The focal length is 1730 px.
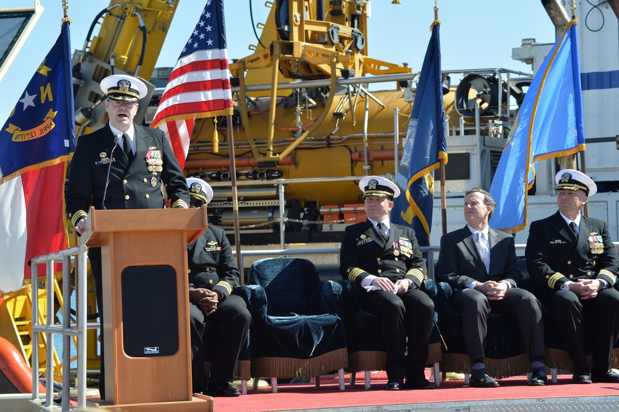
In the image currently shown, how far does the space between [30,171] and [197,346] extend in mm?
3557

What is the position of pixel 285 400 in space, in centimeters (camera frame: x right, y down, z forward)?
(-14, 110, 981)

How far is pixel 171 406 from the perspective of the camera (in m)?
7.73

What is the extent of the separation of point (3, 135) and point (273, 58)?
10.3 meters

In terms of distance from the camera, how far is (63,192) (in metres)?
14.0

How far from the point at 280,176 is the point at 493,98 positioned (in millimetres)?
4463

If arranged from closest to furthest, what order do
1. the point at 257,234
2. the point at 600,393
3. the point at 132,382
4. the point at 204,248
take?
the point at 132,382, the point at 600,393, the point at 204,248, the point at 257,234

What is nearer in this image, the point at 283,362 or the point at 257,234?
the point at 283,362

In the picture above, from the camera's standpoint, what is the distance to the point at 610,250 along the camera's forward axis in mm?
12344

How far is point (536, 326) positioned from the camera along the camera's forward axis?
11312 millimetres

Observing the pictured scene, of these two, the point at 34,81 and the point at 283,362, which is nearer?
the point at 283,362

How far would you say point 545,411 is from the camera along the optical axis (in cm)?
897

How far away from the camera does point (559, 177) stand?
12578 millimetres

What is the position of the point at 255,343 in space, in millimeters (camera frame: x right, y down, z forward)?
(-349, 893, 11281)

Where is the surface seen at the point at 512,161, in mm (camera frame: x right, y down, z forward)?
(1722, -376, 14703)

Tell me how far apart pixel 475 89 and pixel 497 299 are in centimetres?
1207

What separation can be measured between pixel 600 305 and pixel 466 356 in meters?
0.98

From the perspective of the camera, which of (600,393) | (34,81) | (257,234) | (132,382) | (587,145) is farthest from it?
(257,234)

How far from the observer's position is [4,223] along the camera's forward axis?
44.4 ft

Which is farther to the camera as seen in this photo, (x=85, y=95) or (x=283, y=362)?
(x=85, y=95)

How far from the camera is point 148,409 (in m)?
7.67

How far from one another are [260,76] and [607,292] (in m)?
17.7

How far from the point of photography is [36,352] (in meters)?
9.55
